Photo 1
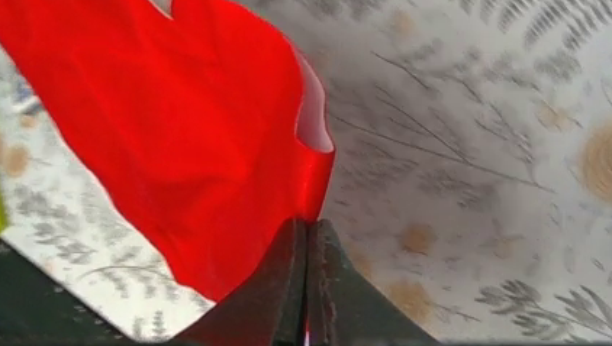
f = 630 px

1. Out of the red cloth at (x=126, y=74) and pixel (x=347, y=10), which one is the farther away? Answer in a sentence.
Comparing how far the red cloth at (x=126, y=74) and pixel (x=347, y=10) are from the camera, the farther is pixel (x=347, y=10).
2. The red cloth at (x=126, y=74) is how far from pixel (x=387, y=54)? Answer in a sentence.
The direct distance between pixel (x=387, y=54) and the red cloth at (x=126, y=74) works out to 17.2 cm.
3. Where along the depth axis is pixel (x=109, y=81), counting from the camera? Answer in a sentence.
In camera coordinates, pixel (x=109, y=81) has a depth of 28.9 cm.
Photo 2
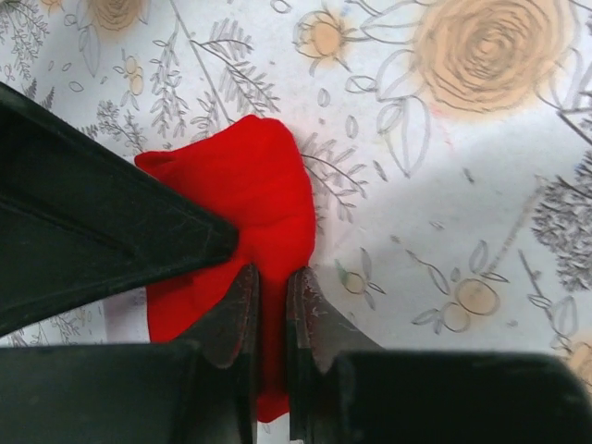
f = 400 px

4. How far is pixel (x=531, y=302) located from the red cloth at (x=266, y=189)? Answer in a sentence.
The Euclidean distance from pixel (x=531, y=302) to the red cloth at (x=266, y=189) measures 9.2 cm.
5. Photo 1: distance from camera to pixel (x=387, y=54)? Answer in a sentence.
By my estimate, pixel (x=387, y=54) is 38.9 cm from the camera.
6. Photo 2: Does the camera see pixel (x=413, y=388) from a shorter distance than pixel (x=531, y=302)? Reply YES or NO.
YES
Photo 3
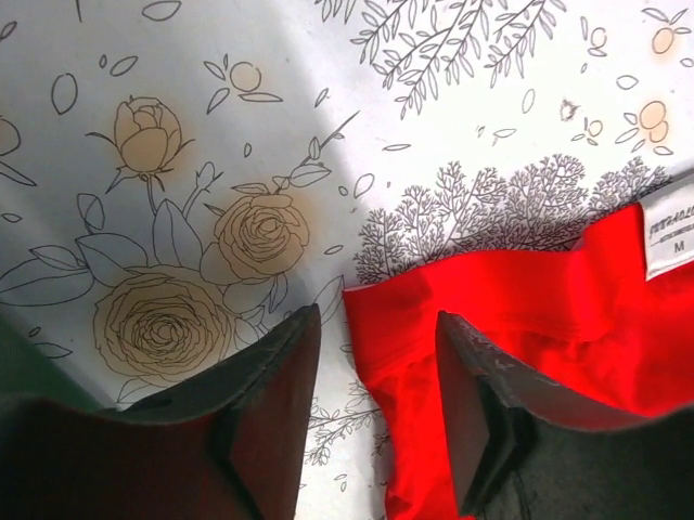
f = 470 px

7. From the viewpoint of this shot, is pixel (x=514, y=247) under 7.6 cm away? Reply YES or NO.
NO
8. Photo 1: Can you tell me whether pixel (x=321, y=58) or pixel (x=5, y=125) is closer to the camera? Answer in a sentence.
Measured from the camera, the closer of pixel (x=321, y=58) and pixel (x=5, y=125) is pixel (x=321, y=58).
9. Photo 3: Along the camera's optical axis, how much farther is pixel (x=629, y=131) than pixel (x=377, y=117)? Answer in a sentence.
The additional distance from the camera to pixel (x=629, y=131), beyond pixel (x=377, y=117), is 2.2 cm.
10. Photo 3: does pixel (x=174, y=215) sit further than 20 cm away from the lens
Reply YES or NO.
NO
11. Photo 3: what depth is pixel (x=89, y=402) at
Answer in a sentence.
Along the camera's viewing axis, pixel (x=89, y=402) is 14.5 cm out.
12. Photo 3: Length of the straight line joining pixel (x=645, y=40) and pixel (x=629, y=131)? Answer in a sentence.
A straight line from pixel (x=645, y=40) to pixel (x=629, y=131) would be 2.9 cm long.
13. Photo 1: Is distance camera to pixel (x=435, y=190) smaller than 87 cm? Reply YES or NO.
YES
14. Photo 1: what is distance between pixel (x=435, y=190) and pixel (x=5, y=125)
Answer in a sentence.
The distance of pixel (x=435, y=190) from pixel (x=5, y=125) is about 39.2 cm.
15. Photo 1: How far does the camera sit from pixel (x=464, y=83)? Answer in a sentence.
From the lens, pixel (x=464, y=83) is about 36.3 cm away.
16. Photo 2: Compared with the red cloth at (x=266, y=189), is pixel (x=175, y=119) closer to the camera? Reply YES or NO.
NO
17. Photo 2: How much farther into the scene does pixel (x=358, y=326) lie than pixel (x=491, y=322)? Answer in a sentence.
Pixel (x=358, y=326) sits deeper in the scene than pixel (x=491, y=322), by 2.3 cm.
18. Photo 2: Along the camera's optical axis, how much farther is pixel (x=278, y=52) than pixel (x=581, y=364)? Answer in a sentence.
Relative to the camera, pixel (x=278, y=52) is deeper than pixel (x=581, y=364) by 3.5 cm.
